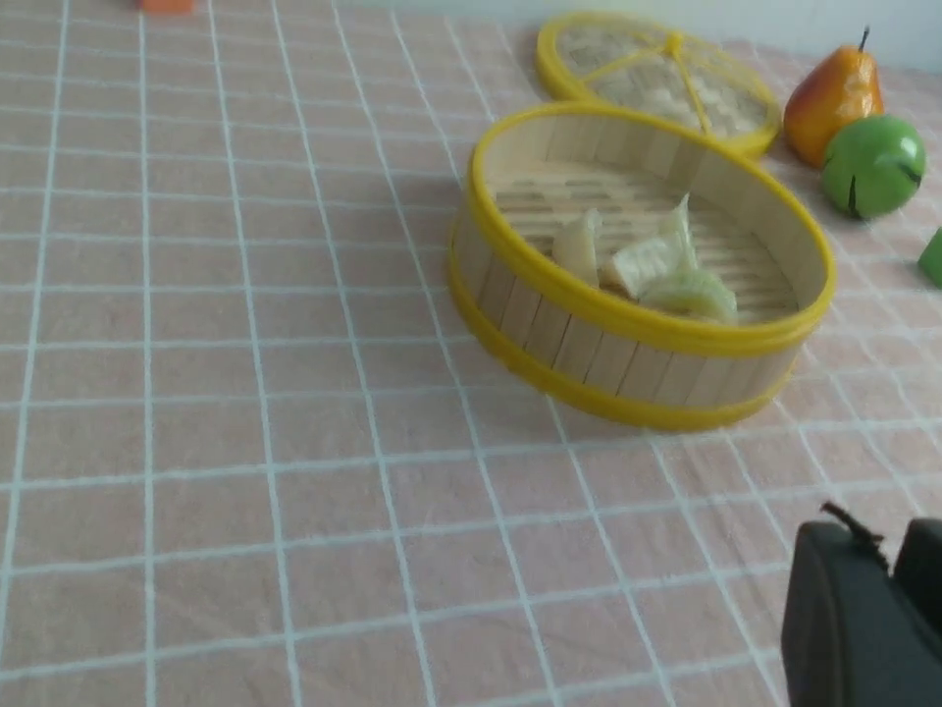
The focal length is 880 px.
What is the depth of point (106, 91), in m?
0.584
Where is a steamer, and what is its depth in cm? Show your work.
Location: (588, 340)
Opposite edges: (464, 191), (801, 347)
Span in pixels = √((801 - 464)² + (347 - 191)²) = 371 px
Physical span ≈ 19.6 cm
Distance = focal length · physical span / span in pixels = 880 · 19.6 / 371 = 46.5 cm
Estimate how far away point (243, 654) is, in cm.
32.7
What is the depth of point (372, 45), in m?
0.766
